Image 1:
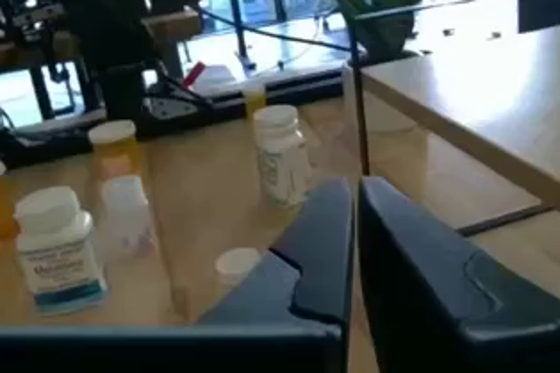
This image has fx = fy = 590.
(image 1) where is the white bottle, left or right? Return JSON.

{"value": "left"}

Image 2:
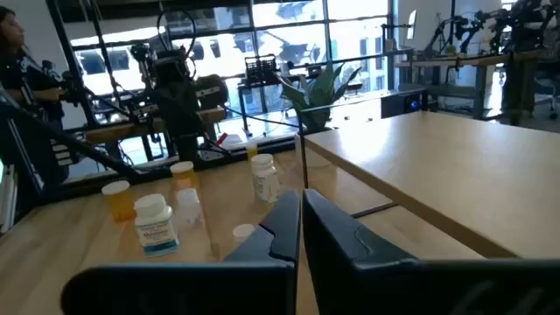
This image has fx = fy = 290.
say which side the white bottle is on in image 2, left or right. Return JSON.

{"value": "left"}

